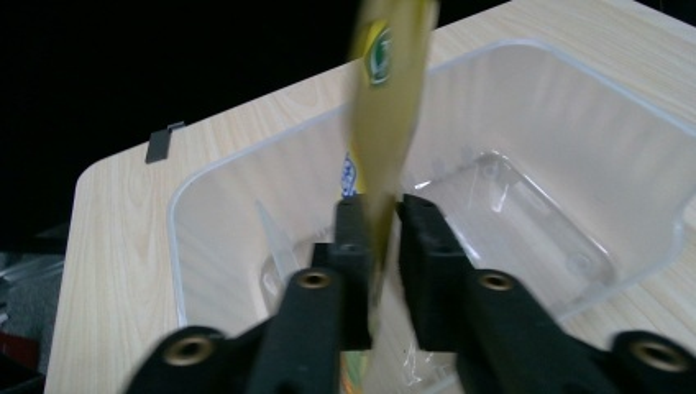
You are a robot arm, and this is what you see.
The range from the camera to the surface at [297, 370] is 5.0cm.
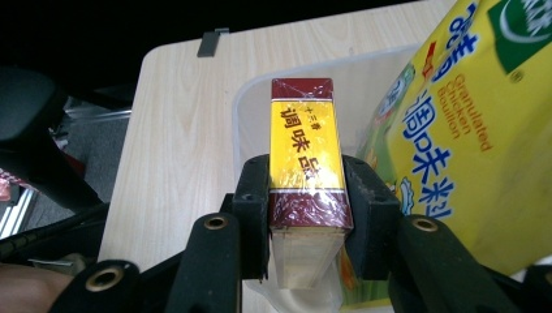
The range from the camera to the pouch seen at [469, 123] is 9.5cm.
